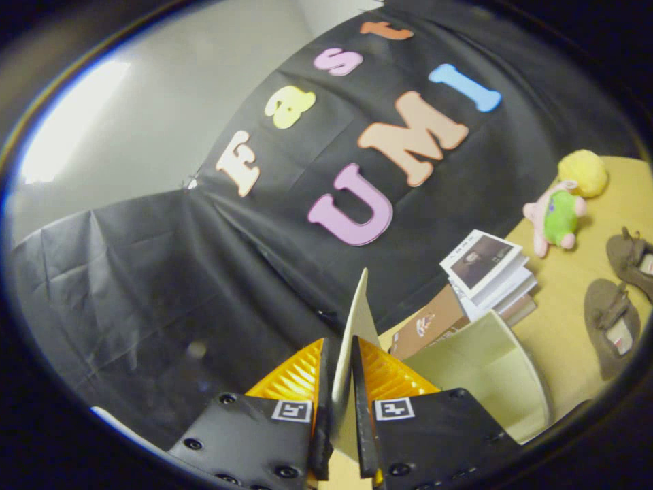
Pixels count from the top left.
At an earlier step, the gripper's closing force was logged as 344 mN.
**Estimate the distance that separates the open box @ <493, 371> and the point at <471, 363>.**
Around 53mm.

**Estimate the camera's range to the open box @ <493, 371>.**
Around 247mm.

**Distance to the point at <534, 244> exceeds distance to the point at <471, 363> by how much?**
Around 155mm.

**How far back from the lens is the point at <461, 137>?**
Around 647mm.

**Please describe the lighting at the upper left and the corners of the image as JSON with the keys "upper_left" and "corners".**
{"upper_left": "bright glare", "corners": "dark"}

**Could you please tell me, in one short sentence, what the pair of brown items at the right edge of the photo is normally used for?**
They are shoes, normally worn on the feet to protect them when walking.

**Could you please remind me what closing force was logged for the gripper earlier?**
344 mN

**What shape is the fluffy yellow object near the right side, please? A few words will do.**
Round, like a ball.

